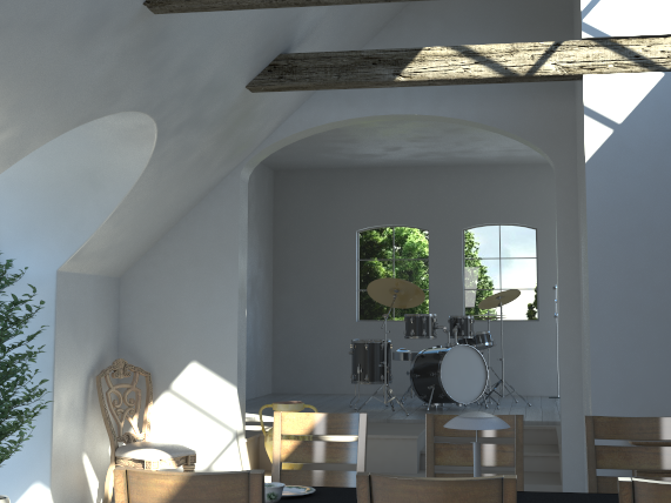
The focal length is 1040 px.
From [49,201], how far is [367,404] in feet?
17.4

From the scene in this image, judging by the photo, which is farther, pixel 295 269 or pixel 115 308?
pixel 295 269

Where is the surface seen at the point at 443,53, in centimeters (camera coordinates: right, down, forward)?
(75, -137, 712)

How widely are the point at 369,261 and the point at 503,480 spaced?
1075cm

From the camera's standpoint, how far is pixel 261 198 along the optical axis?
43.7 ft

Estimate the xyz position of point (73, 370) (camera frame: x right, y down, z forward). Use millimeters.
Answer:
(-1954, 886, 7894)

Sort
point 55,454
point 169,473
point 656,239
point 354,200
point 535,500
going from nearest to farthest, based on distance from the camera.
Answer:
1. point 169,473
2. point 535,500
3. point 656,239
4. point 55,454
5. point 354,200

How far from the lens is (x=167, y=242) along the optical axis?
8.72 m

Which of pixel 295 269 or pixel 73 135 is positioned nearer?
pixel 73 135

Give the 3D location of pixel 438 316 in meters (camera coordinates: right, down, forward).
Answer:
(1.33, 0.83, 13.41)

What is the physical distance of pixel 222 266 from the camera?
8622mm

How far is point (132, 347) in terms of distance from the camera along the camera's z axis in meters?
8.72

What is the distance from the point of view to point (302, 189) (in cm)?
1385

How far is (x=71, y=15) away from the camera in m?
5.04

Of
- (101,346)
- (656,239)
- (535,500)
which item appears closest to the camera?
(535,500)

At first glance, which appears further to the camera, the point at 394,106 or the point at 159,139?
the point at 394,106

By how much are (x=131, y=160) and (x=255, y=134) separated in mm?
1395

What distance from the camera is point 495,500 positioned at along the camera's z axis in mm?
3001

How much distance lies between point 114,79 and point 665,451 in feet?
11.6

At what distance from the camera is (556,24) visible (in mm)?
8233

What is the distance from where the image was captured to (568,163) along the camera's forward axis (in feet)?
26.7

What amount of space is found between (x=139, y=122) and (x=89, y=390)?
96.6 inches

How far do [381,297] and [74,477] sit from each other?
426cm
